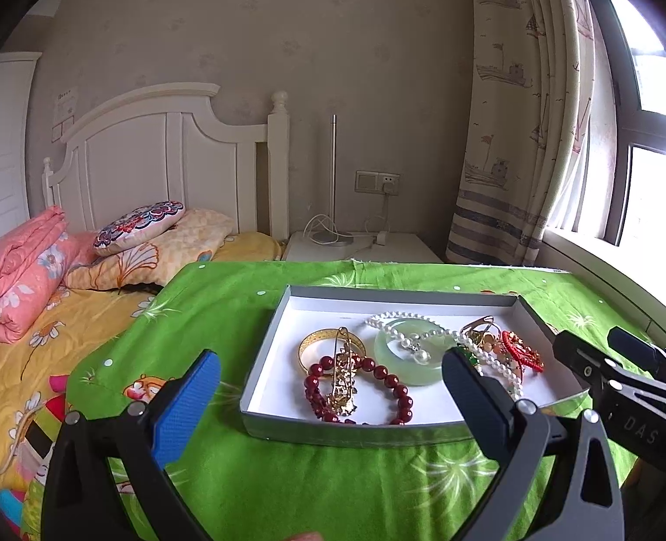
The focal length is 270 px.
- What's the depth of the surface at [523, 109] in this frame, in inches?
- 21.8 in
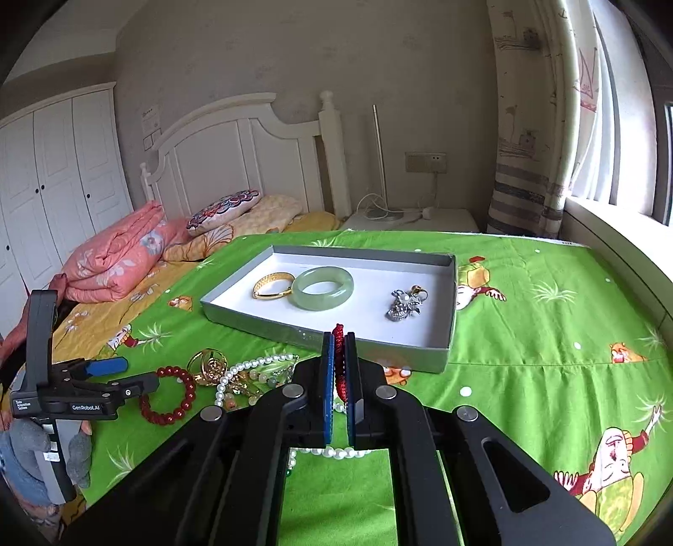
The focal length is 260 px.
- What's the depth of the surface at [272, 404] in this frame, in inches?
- 2.7 in
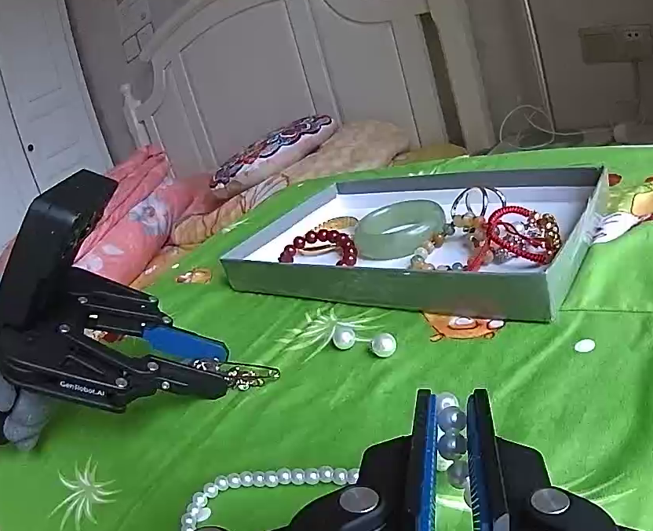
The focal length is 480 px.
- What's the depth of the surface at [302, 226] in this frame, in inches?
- 19.5 in
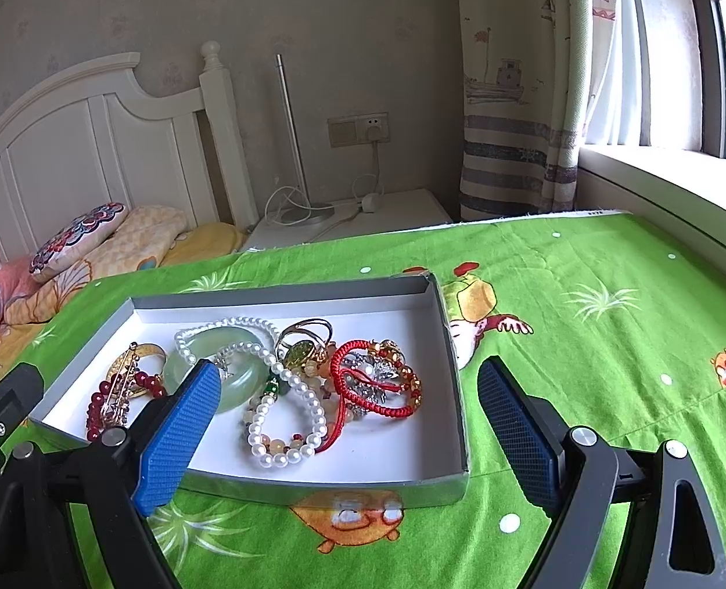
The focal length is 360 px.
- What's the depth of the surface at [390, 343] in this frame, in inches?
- 9.3 in
